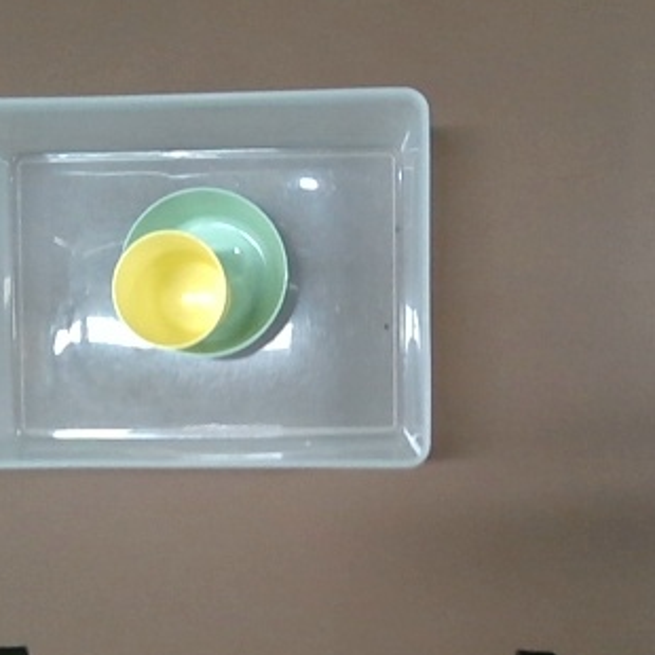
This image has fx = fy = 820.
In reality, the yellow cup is 79mm wide.
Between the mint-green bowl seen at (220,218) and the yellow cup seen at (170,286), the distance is 85mm.
